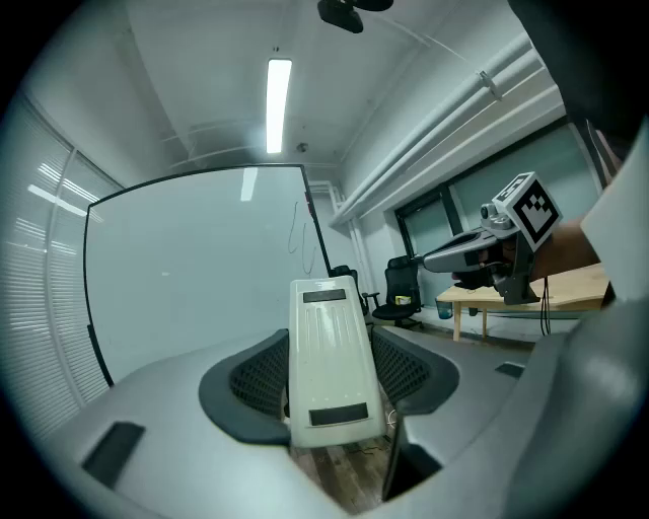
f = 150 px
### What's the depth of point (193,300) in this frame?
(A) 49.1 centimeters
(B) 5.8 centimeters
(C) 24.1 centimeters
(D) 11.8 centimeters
(A) 49.1 centimeters

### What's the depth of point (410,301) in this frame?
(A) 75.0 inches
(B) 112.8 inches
(A) 75.0 inches

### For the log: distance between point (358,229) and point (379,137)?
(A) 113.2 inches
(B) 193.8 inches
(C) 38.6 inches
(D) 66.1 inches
(D) 66.1 inches

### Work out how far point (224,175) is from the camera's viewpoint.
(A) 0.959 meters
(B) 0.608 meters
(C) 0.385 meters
(B) 0.608 meters

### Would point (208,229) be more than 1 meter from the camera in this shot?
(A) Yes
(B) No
(B) No

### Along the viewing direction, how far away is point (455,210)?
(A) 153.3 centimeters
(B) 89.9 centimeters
(A) 153.3 centimeters

